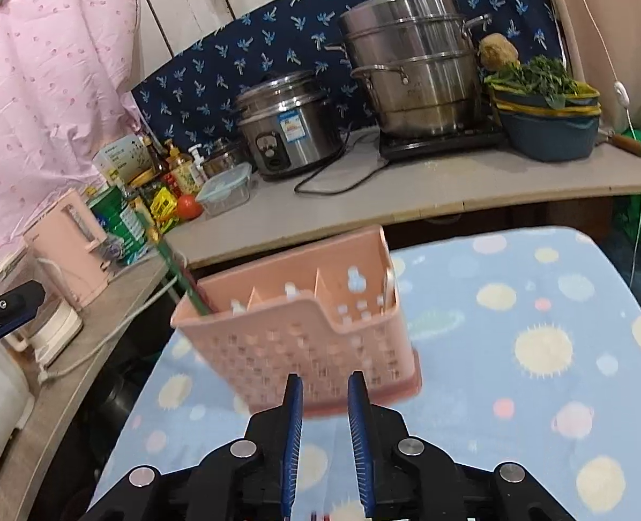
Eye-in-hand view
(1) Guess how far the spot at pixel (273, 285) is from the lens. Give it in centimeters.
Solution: The spot at pixel (273, 285) appears at a camera distance of 29.7 cm.
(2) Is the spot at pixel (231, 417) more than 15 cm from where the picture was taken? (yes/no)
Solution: Yes
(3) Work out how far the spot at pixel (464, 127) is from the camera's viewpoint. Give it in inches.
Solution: The spot at pixel (464, 127) has a depth from the camera of 24.9 in.
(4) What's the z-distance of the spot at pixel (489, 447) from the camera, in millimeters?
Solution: From where the picture was taken, the spot at pixel (489, 447) is about 208 mm away.
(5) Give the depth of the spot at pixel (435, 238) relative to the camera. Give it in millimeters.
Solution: In this image, the depth of the spot at pixel (435, 238) is roughly 549 mm.
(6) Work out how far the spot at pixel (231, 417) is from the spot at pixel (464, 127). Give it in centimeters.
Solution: The segment joining the spot at pixel (231, 417) and the spot at pixel (464, 127) has a length of 69.0 cm.
